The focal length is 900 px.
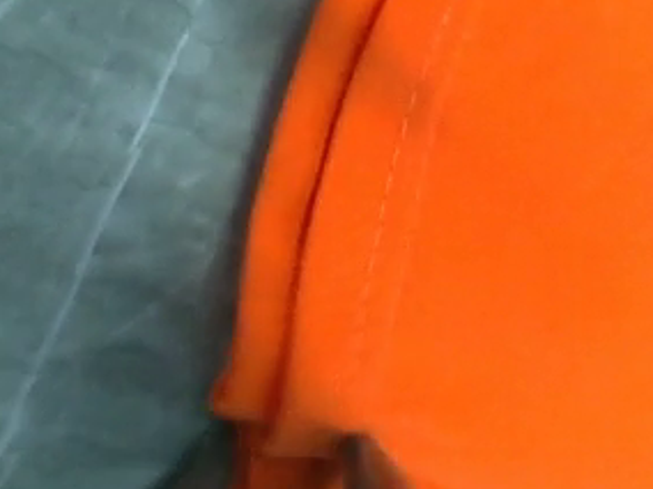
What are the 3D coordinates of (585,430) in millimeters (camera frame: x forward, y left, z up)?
(183, -54, -39)

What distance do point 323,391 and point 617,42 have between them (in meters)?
0.074

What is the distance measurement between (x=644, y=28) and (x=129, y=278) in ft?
0.304

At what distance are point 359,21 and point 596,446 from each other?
0.106 meters

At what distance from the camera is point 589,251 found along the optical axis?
16.8cm

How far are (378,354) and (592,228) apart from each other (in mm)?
48

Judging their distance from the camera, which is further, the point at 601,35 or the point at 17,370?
the point at 601,35

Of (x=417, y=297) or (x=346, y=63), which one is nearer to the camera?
(x=346, y=63)

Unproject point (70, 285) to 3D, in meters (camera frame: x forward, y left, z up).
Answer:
(0.127, 0.036, -0.006)

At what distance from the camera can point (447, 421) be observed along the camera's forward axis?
0.165 m

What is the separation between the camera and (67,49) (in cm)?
11.6

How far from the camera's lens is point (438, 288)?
153 millimetres

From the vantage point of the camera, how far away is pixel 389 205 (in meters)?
0.142

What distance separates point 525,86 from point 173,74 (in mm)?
58

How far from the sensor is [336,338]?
0.469ft

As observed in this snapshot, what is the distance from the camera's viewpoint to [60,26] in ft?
0.376

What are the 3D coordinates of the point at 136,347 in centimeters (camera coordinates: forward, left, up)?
(13.5, 2.9, -1.6)

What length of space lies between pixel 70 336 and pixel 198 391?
0.024 m

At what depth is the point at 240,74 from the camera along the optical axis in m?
0.127

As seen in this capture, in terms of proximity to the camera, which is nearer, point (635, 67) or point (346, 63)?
point (346, 63)

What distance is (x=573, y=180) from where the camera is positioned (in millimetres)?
159
